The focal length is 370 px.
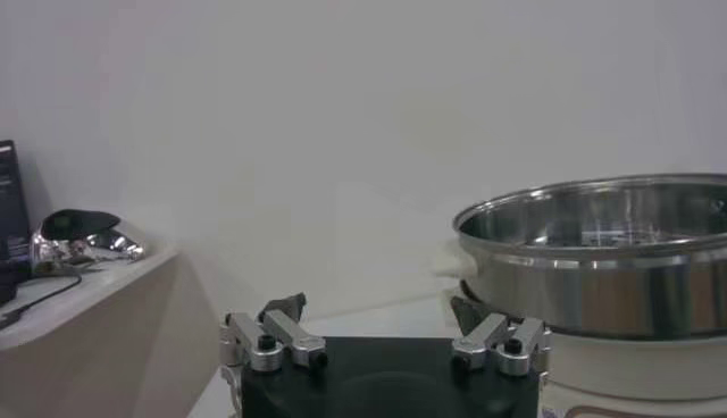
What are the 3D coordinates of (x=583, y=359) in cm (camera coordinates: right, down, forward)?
(17.7, 12.1, 30.0)

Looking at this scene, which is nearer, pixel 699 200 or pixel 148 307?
pixel 699 200

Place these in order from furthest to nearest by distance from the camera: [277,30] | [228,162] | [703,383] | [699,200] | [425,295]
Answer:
[425,295]
[228,162]
[277,30]
[699,200]
[703,383]

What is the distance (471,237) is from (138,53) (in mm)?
643

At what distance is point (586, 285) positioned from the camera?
0.282 meters

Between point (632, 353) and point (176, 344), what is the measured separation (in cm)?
80.8

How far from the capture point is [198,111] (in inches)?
26.22

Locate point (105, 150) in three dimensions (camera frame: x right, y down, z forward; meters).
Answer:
(-0.482, -0.110, 0.684)

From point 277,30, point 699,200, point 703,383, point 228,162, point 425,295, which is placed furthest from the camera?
point 425,295

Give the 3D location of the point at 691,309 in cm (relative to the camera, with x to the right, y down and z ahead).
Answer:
(23.3, 7.1, 26.5)

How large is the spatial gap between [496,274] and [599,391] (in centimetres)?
12.3

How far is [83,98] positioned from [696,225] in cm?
94.5

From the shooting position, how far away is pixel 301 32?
632 millimetres

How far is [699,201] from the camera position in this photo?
423mm

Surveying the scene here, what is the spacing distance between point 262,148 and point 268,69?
0.137 m

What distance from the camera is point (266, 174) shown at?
0.697 meters

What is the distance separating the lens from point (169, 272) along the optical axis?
0.747 metres

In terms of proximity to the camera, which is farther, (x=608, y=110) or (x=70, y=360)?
(x=70, y=360)

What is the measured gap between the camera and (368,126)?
2.222 ft

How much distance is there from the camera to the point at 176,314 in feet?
2.530

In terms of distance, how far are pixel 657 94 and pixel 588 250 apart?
1.954 feet

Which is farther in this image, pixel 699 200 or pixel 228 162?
pixel 228 162

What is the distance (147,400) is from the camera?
816mm
